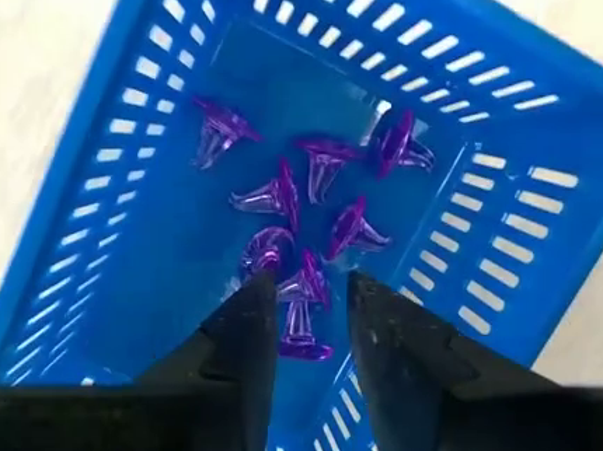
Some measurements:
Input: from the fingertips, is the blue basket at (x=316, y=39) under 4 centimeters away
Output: no
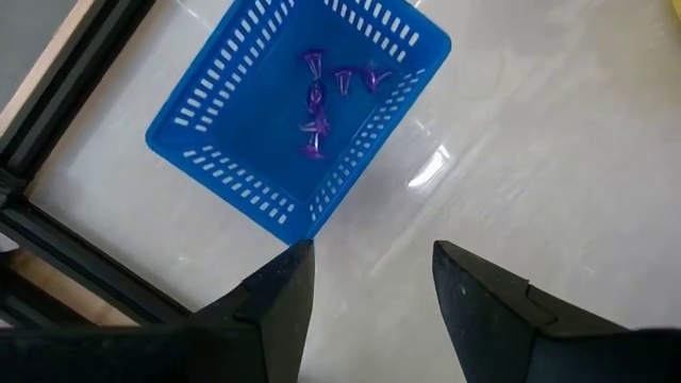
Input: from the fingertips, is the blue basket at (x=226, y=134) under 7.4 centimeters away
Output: no
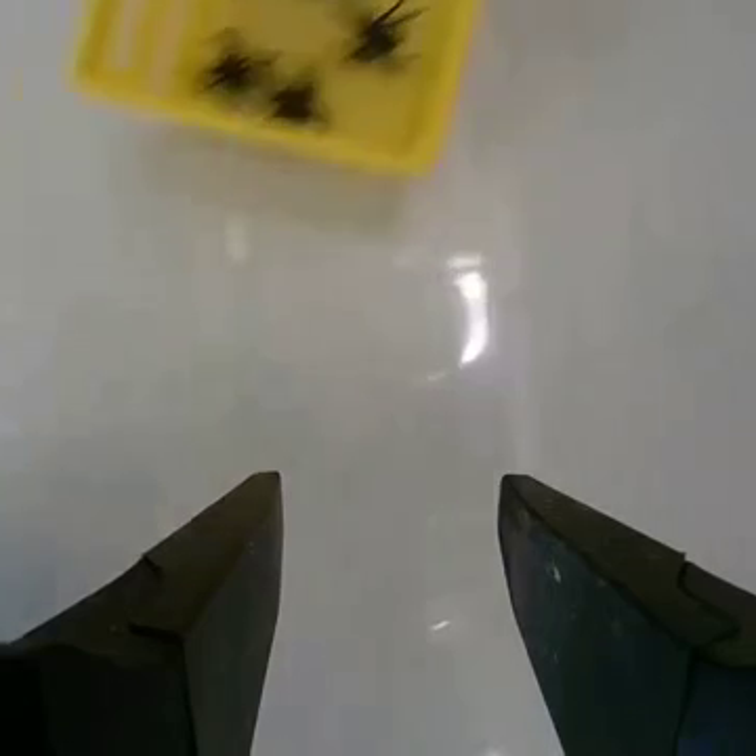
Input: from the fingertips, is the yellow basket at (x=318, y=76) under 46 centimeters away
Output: yes
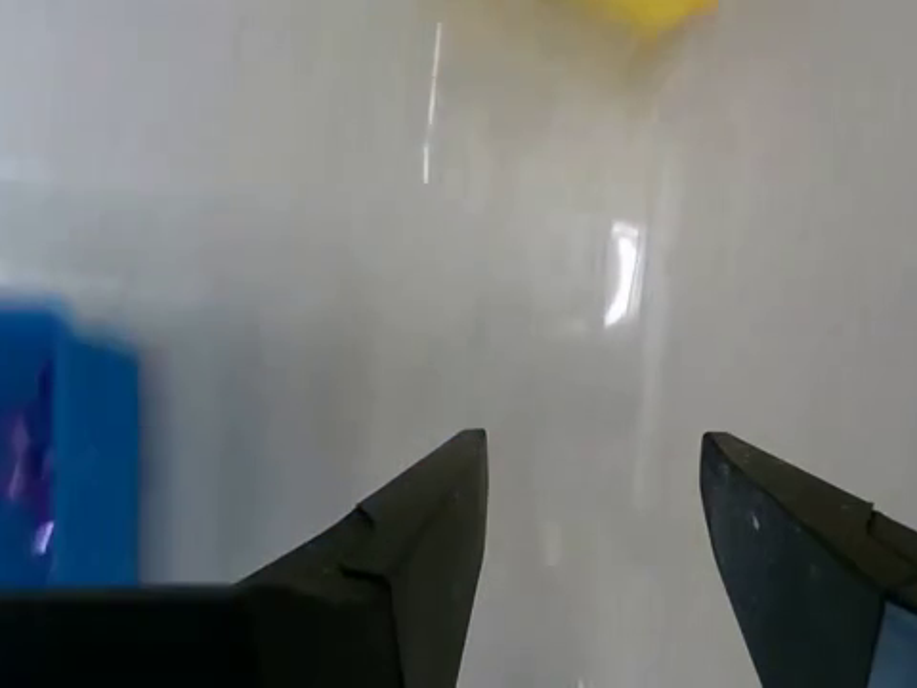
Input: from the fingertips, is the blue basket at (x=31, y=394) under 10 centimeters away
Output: no
